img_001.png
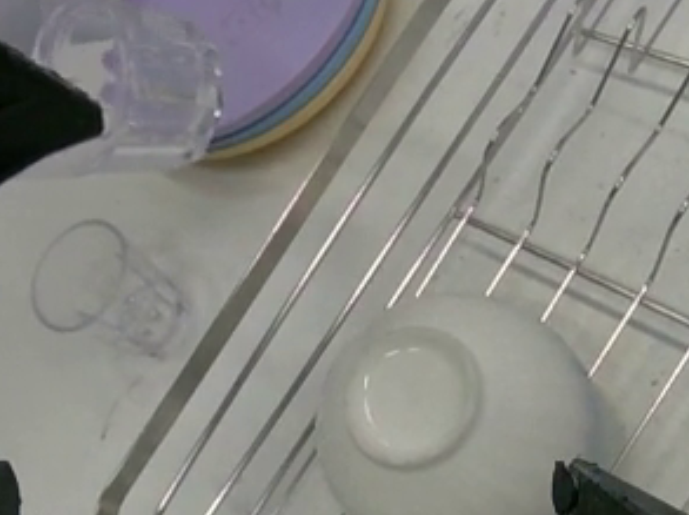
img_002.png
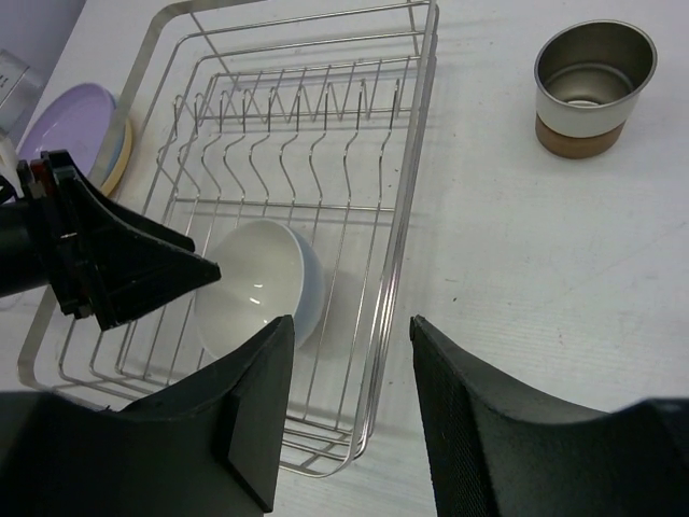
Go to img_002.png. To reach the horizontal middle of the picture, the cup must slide left.
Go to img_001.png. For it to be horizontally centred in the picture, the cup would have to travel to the right.
